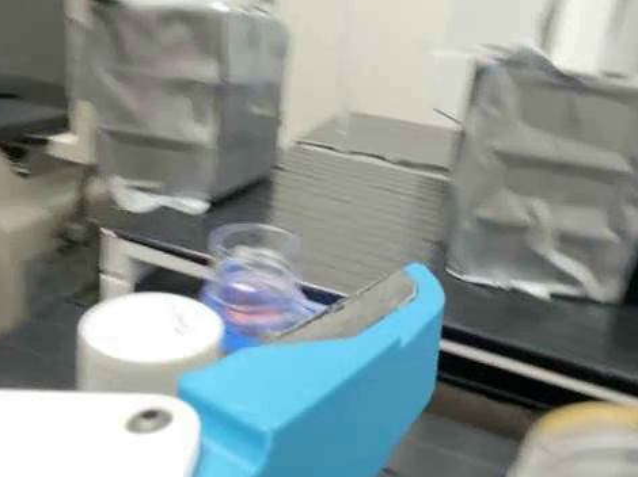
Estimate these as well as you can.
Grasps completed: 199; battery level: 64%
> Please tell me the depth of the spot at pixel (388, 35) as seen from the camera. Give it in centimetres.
~110.0 centimeters
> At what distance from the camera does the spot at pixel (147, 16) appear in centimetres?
~33.7 centimeters
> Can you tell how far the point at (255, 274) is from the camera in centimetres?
~22.1 centimeters
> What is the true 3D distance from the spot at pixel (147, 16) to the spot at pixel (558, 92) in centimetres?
~22.8 centimeters
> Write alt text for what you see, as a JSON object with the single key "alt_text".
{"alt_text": "Blurry view past a bright blue gripper finger toward a clear open container, a white cylindrical object and two grey-covered boxy objects on a dark surface."}
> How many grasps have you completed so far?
I have completed 199 grasps so far.
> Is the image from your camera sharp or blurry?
It is blurry, with soft edges across much of the scene.
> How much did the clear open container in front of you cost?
Can't tell from a photo.
